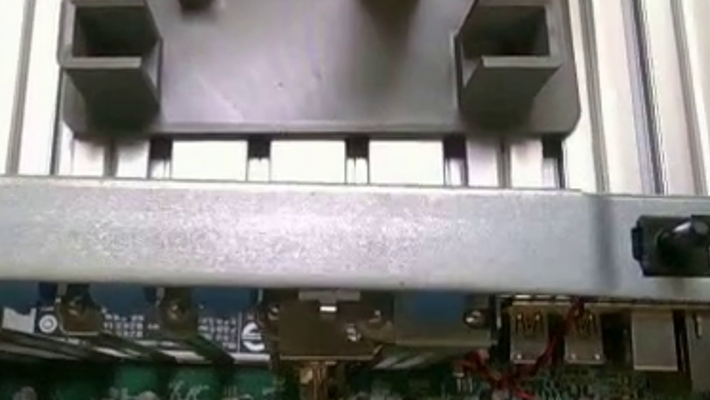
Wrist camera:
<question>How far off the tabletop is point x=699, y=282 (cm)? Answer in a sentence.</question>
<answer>It's 16.9 cm up.</answer>
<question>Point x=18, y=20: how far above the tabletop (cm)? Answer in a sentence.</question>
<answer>It's 0.0 cm up.</answer>
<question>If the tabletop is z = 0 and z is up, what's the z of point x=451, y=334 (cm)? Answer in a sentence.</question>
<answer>It's 12.9 cm up.</answer>
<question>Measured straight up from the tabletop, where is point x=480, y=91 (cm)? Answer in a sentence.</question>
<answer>It's 1.8 cm up.</answer>
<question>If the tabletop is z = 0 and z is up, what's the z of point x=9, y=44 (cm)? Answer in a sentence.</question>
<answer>It's 0.0 cm up.</answer>
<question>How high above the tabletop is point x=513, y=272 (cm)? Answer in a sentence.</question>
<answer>It's 17.1 cm up.</answer>
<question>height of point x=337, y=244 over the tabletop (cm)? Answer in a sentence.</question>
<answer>Its height is 17.0 cm.</answer>
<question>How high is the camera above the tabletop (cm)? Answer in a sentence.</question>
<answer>The camera is at 28.2 cm.</answer>
